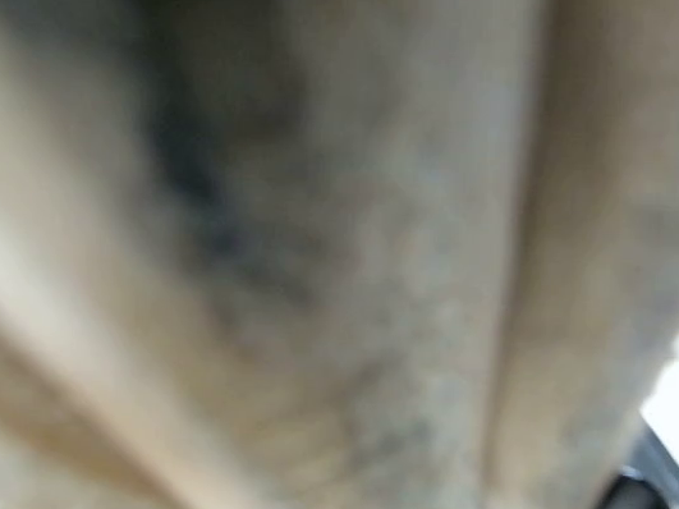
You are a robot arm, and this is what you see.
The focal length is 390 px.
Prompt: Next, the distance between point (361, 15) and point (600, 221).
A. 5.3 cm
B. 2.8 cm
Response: A. 5.3 cm

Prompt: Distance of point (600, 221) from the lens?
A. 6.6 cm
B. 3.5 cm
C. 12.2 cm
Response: A. 6.6 cm

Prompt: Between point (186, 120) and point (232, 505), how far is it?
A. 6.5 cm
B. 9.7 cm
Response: A. 6.5 cm

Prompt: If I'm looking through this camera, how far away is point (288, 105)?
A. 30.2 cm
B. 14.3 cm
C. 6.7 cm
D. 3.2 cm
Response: C. 6.7 cm

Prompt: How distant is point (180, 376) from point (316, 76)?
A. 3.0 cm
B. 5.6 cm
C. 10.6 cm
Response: B. 5.6 cm

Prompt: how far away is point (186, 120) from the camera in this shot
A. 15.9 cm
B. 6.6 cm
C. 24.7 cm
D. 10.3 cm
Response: B. 6.6 cm

